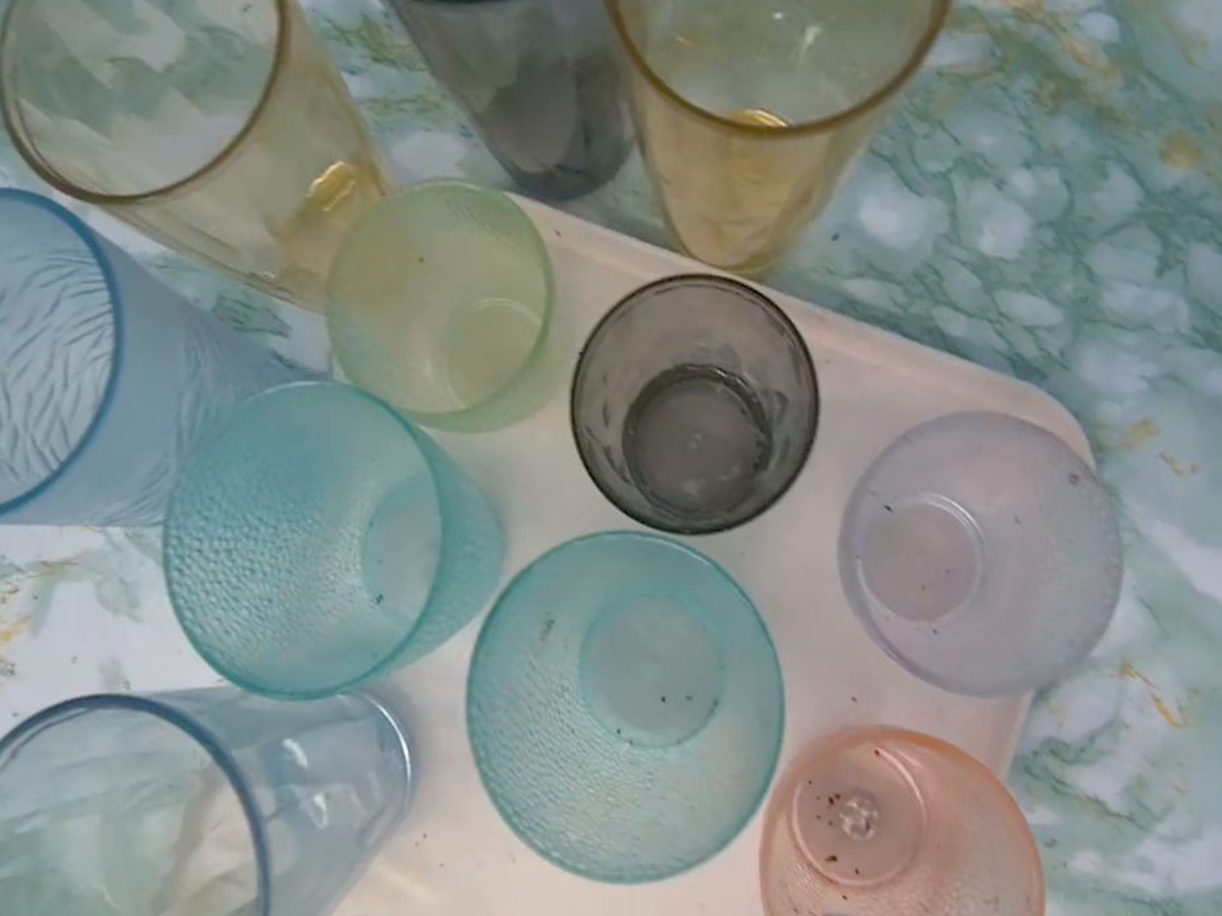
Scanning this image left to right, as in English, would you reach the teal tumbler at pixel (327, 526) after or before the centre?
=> before
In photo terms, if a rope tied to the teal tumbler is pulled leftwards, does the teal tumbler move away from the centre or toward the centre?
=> away from the centre
